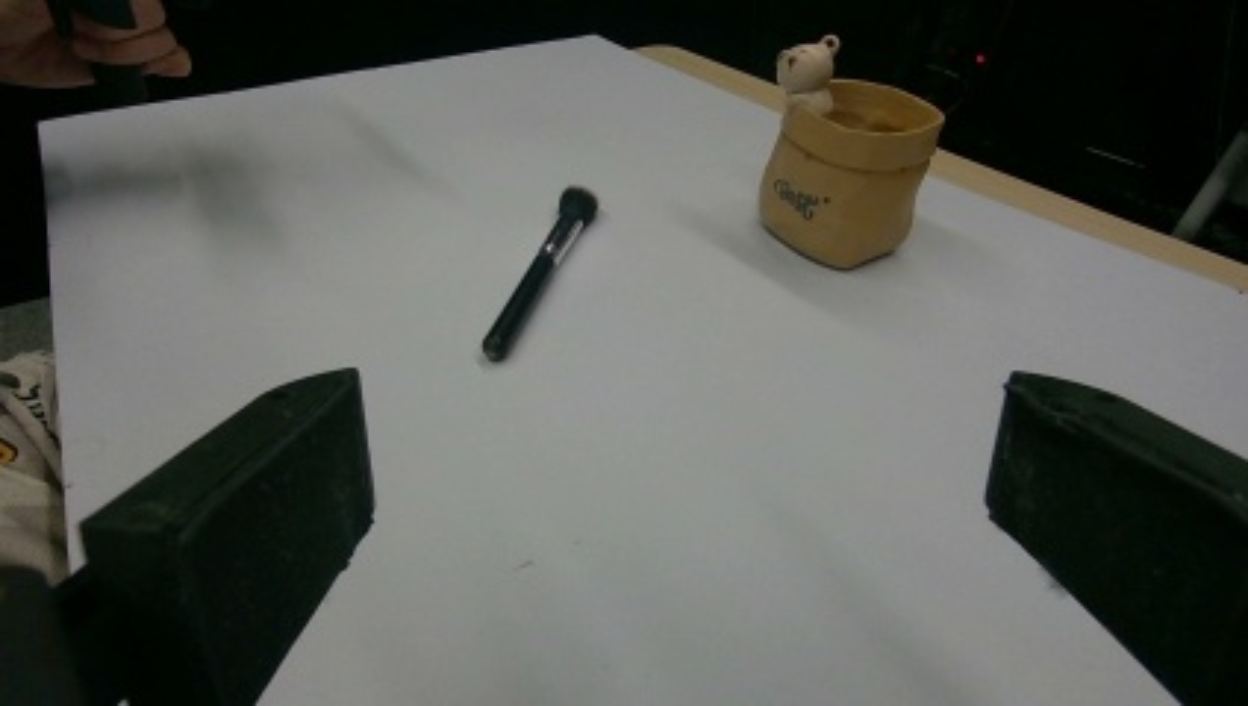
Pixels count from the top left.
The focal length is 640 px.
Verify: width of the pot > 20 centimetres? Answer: No
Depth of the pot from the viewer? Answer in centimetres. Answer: Somewhere near 30.9 centimetres.
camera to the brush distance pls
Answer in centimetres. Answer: It's roughly 32.0 centimetres from the lens.
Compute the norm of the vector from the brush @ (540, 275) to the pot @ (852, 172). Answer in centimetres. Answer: It's about 16.0 centimetres.
